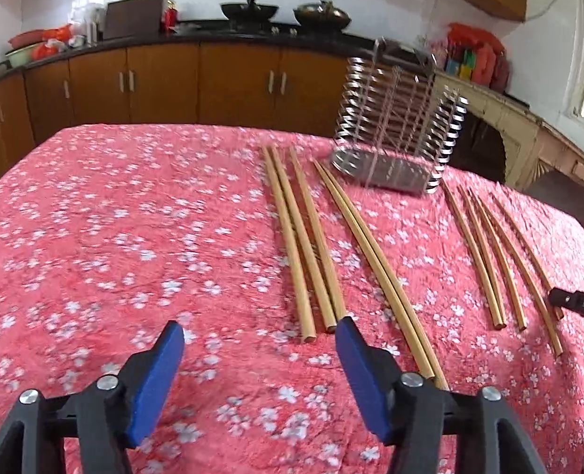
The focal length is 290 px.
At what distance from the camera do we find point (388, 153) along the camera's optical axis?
0.306 metres

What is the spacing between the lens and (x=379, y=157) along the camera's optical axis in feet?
0.989

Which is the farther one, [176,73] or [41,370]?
[176,73]

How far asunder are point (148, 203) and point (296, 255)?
134mm

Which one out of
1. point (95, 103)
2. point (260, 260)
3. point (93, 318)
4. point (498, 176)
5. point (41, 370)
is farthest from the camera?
point (95, 103)

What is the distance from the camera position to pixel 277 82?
1208 mm

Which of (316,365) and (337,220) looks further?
(337,220)

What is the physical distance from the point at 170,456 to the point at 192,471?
12 mm

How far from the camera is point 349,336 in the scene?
0.339 feet

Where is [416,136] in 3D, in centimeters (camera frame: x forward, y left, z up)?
(29.8, -14.4, 11.5)

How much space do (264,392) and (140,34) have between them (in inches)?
78.17

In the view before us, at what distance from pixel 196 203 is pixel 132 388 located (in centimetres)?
18.7

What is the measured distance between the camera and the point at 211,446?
0.330 feet

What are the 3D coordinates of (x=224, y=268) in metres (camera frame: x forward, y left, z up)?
(0.186, 0.044, -0.021)

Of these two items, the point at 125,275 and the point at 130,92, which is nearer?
the point at 125,275

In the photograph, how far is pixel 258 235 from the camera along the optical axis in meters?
0.216

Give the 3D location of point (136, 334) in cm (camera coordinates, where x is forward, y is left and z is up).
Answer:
(13.5, 8.4, -5.3)

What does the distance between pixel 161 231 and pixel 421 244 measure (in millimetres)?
219

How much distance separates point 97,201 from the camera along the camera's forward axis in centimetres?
21.6

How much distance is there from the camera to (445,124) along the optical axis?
0.937ft

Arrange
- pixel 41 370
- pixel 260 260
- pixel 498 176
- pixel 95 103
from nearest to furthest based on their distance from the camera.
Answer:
pixel 41 370 → pixel 260 260 → pixel 498 176 → pixel 95 103

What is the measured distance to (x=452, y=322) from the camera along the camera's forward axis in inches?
7.12

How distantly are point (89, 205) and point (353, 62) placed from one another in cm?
28.7
